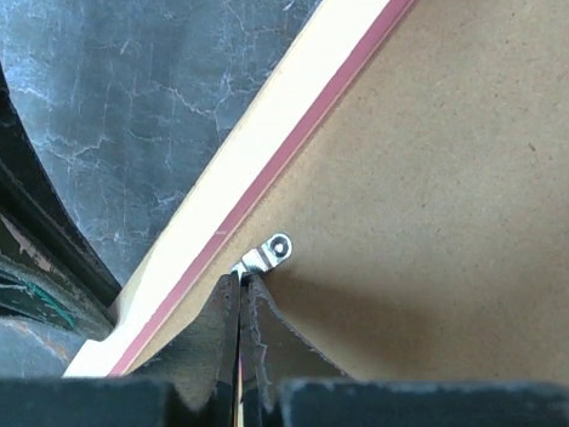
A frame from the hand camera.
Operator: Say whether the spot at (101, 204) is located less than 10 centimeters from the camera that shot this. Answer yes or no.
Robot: no
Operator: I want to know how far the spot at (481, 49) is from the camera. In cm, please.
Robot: 12.1 centimeters
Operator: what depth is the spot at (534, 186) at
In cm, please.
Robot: 11.6 centimeters
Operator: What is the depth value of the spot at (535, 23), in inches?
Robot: 4.5 inches
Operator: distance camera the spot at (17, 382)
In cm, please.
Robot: 3.2 centimeters
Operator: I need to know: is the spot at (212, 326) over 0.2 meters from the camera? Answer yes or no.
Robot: no
